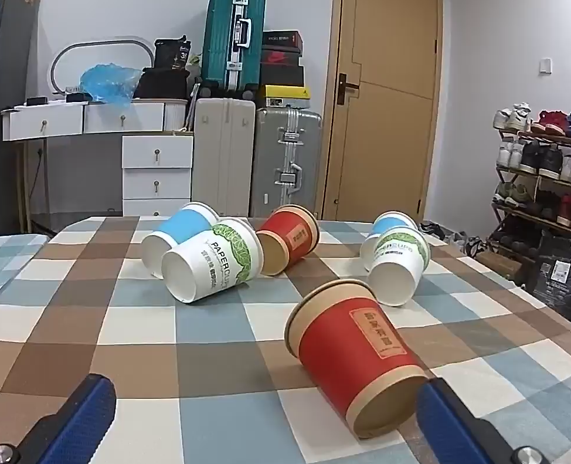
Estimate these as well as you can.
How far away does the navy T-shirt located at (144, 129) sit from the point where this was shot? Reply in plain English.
I don't see the navy T-shirt anywhere in the frame.
